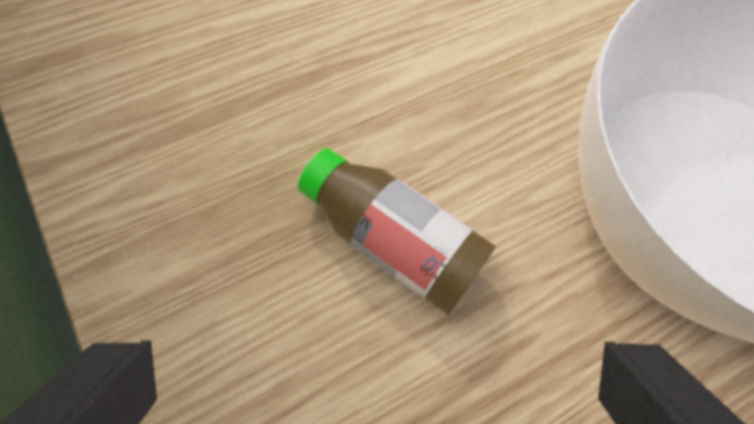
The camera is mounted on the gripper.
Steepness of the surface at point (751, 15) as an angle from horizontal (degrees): 77
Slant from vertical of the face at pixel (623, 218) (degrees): 7
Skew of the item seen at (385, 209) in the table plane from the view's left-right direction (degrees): 37
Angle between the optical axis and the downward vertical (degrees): 23
